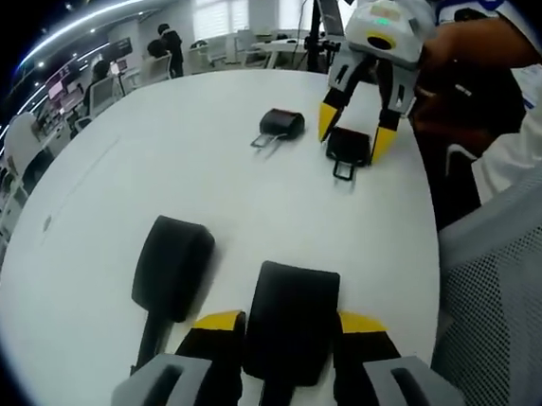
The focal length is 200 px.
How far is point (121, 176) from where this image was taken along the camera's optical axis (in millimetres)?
241

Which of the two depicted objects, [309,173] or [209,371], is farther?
[309,173]

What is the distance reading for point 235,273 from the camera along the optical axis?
5.85 inches

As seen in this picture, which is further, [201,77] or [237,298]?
[201,77]

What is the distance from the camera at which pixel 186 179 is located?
221mm

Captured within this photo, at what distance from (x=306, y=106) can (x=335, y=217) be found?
242mm

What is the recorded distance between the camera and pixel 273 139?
9.91 inches

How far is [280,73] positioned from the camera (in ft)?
1.653

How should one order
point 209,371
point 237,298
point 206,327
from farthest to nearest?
1. point 237,298
2. point 206,327
3. point 209,371

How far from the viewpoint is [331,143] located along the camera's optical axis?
0.214 meters

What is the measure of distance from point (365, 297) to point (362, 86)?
0.518 m

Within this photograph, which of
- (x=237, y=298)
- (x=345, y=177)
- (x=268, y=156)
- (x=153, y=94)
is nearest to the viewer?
(x=237, y=298)

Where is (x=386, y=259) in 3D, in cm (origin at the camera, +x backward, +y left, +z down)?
(-14.6, -9.8, 4.8)

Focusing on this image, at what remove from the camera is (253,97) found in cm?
36.6

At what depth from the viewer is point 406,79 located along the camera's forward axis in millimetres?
149

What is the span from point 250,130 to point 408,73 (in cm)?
22.3

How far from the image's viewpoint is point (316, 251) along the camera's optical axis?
0.157m

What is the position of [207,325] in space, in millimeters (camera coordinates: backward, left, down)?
(-85, 33, 62)

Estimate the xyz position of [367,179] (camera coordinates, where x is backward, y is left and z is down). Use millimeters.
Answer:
(-205, -107, -28)

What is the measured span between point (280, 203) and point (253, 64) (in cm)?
254.7

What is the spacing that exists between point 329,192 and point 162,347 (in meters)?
0.208

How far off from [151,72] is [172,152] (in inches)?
109.82

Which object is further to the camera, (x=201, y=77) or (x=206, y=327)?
(x=201, y=77)
